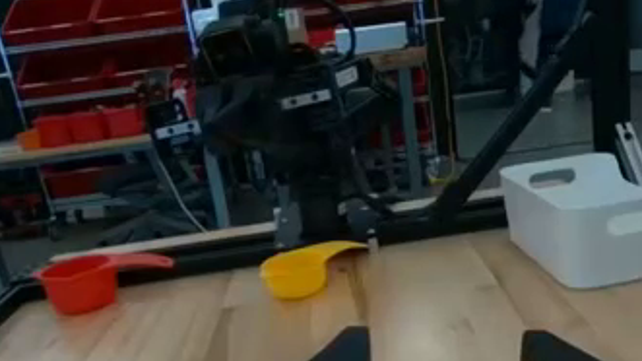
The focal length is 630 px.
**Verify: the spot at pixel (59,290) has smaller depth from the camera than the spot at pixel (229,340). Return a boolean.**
False

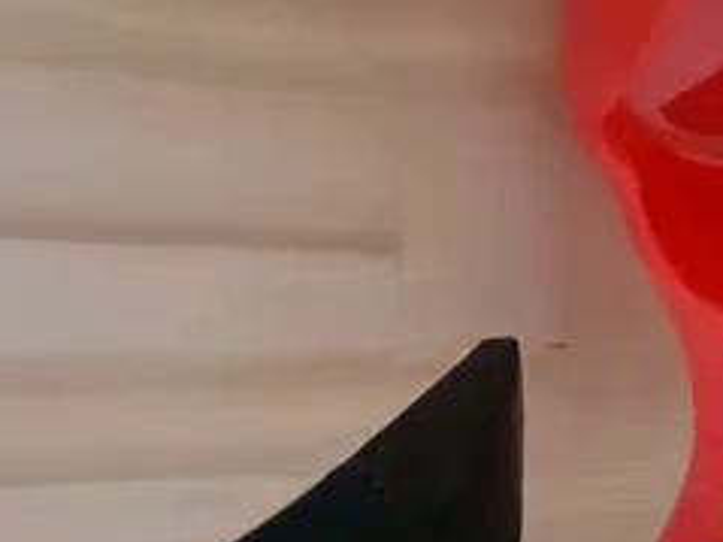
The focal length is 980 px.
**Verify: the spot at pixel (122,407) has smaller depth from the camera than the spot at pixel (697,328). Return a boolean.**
False

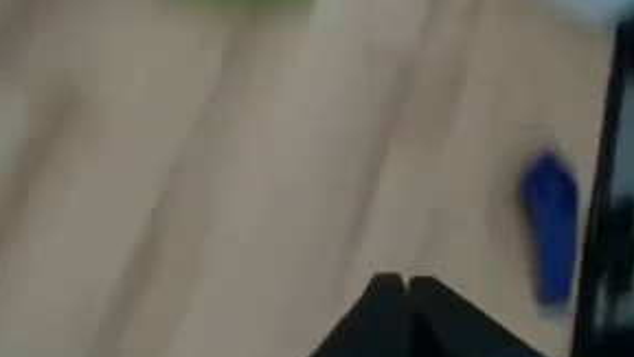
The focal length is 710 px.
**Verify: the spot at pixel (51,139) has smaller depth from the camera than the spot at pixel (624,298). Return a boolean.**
True

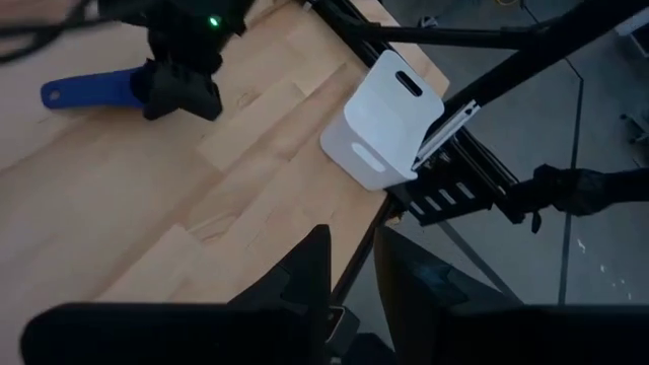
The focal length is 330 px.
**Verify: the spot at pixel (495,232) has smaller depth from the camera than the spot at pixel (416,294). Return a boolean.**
False

